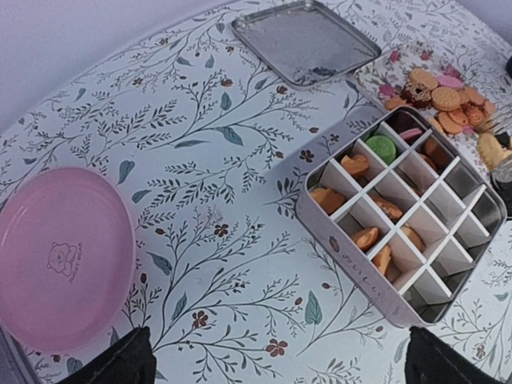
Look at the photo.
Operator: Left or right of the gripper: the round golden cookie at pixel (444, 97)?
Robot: right
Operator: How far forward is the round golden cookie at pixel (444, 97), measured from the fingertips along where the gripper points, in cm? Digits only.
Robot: 34.8
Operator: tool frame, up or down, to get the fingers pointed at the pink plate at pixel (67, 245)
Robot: down
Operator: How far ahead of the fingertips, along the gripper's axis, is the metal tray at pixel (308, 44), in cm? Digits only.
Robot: 42.1
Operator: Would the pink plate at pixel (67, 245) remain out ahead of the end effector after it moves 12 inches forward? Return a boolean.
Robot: False
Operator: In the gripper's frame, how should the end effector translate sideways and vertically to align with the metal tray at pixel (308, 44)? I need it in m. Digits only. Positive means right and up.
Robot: [0.044, 0.118]
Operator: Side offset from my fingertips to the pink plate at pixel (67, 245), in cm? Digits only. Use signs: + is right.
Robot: -22.7
